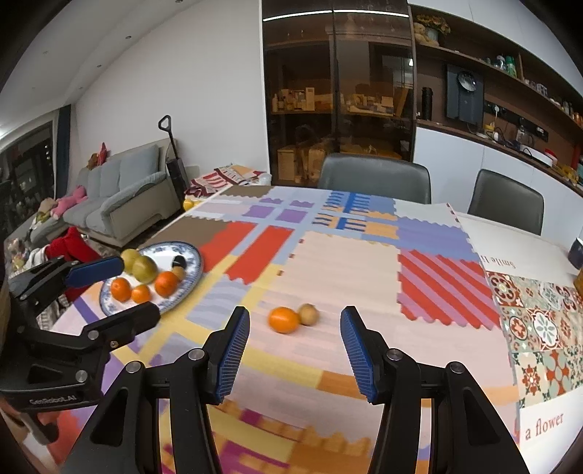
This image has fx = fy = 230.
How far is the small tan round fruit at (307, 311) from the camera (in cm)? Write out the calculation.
Real size ≈ 2.9 cm
Endpoints: (305, 303), (312, 325)
Size in the image = √((312 - 305)² + (325 - 303)²) = 23 px
Distance from the camera = focal length · real size / size in the image = 230 · 2.9 / 23 = 29.0 cm
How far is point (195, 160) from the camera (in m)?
1.855
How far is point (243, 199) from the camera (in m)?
0.629
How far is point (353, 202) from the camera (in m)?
0.591
